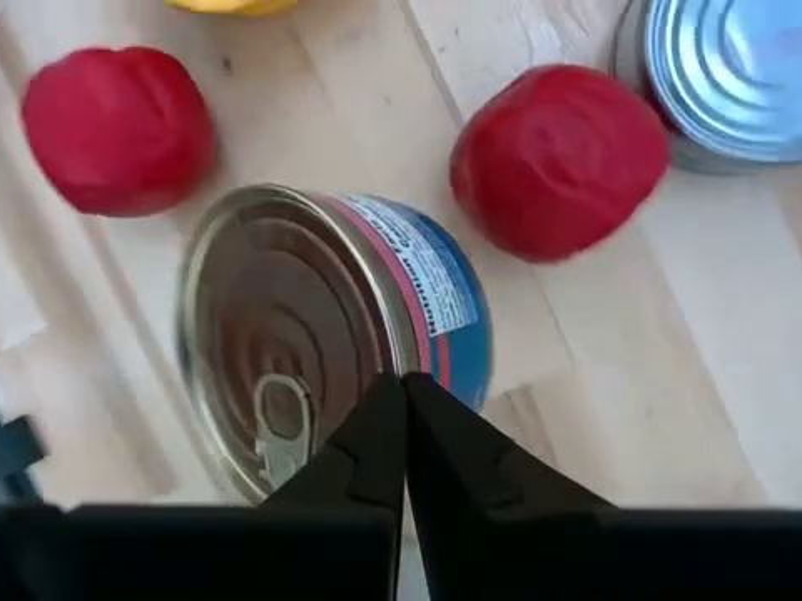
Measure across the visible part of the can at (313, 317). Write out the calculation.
Actual size ≈ 8.1 cm
Endpoints: (182, 372), (464, 255)
Size in pixels = √((464 - 182)² + (372 - 255)²) = 305 px
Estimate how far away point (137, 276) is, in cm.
25.2
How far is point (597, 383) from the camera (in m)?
0.218
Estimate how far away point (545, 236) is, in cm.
16.3
